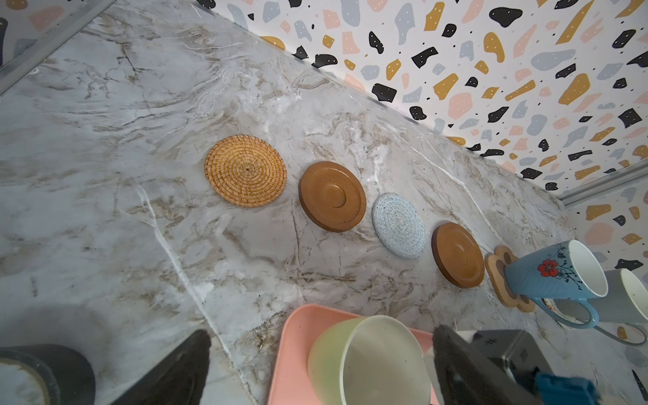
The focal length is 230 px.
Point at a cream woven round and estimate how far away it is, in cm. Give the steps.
Position in the image: (244, 163)
Opposite edges: (216, 144), (277, 198)
Span in the image = sqrt((277 - 216)**2 + (198 - 144)**2) = 81 px
True span ~ 10.6 cm
Depth = focal length * true span / span in the image = 230 * 10.6 / 81 = 30.1 cm
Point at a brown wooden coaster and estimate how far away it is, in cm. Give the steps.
Position in the image: (331, 193)
Opposite edges: (304, 173), (360, 220)
Span in the image = sqrt((360 - 304)**2 + (220 - 173)**2) = 73 px
True span ~ 10.7 cm
Depth = focal length * true span / span in the image = 230 * 10.7 / 73 = 33.7 cm
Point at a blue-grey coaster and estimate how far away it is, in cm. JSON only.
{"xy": [399, 226], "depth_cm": 37.5}
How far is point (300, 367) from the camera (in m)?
0.24
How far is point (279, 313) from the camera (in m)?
0.26
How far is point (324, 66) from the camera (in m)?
0.49
